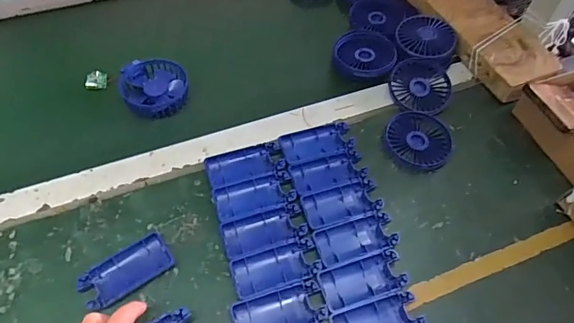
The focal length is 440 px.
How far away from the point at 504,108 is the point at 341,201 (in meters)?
0.285

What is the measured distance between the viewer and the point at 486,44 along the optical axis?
0.632 metres

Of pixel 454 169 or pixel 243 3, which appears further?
pixel 243 3

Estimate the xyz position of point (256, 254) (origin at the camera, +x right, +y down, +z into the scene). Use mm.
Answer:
(-34, 102, 488)

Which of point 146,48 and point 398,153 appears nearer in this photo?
point 398,153

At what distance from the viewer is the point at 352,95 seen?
62.0cm

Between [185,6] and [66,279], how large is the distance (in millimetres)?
493

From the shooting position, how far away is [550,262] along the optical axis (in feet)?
1.624

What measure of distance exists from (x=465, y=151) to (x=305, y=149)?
0.211 m

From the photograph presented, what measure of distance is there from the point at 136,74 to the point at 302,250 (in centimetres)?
33.8

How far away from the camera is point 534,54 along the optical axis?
619 mm

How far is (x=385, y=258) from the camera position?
0.489 m

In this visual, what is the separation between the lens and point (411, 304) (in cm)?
46.8

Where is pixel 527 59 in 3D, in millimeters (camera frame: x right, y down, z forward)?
(334, -142, 616)

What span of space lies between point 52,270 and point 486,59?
0.605m

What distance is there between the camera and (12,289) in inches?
18.11

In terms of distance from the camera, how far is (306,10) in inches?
29.37

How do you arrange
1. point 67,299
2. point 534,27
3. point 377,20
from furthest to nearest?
1. point 377,20
2. point 534,27
3. point 67,299

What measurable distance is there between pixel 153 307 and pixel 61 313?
9.1 centimetres

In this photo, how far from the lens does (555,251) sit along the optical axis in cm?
50.4

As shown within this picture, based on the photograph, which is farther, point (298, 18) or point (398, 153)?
point (298, 18)

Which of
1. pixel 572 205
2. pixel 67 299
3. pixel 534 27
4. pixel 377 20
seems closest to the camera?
pixel 67 299

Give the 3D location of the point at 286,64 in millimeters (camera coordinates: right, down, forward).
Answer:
(-1, -160, 731)
